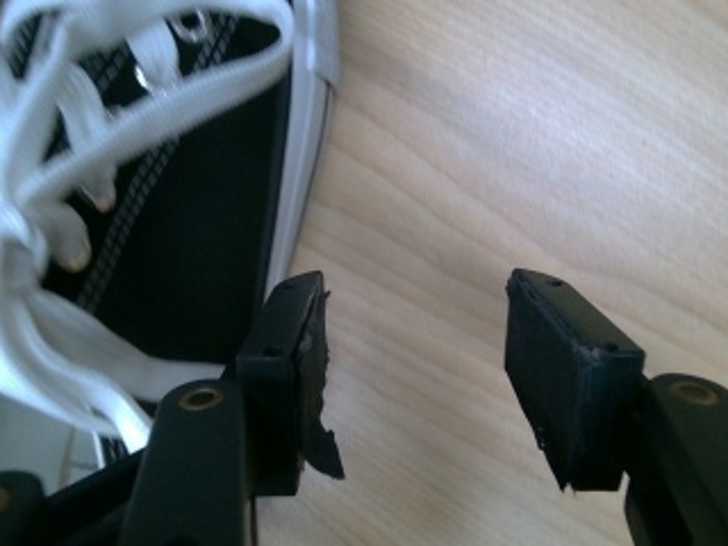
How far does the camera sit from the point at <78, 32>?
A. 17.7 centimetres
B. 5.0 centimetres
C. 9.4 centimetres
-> C
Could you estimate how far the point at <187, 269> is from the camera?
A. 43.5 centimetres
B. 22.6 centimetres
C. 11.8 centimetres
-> C
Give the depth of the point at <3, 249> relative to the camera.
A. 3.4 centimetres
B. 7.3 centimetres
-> B
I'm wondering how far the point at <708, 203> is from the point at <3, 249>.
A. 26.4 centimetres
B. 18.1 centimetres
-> B
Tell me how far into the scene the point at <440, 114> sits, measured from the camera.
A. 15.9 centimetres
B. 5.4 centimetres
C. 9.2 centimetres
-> A
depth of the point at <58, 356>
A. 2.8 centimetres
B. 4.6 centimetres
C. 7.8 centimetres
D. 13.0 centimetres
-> C
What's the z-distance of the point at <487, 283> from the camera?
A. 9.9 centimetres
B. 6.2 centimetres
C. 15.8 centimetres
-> C
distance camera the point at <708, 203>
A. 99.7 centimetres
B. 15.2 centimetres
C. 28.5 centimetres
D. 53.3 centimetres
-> B
